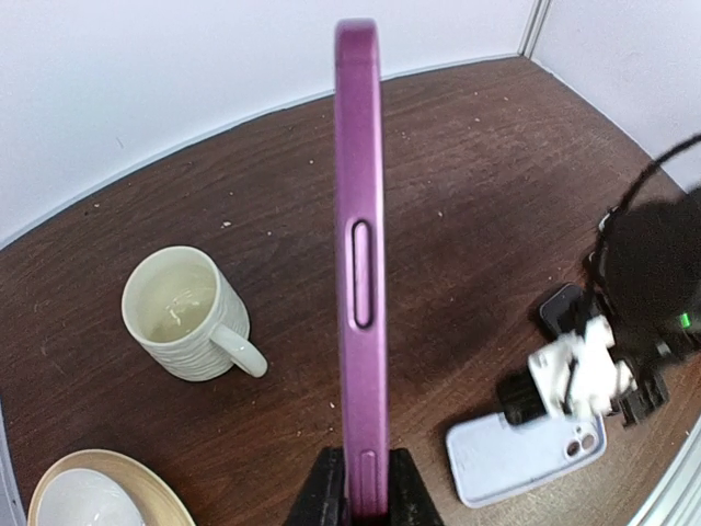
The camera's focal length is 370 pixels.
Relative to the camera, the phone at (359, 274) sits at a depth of 0.057 meters.
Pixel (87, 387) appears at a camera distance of 0.299 meters.
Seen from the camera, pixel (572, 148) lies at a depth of 0.524 meters.
